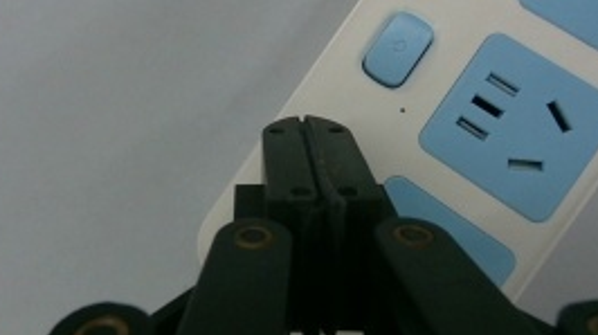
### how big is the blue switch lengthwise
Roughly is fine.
I'd guess 2 cm.

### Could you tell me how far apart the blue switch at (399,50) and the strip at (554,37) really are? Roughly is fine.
About 4 cm apart.

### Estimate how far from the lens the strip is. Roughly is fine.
Roughly 12 cm.

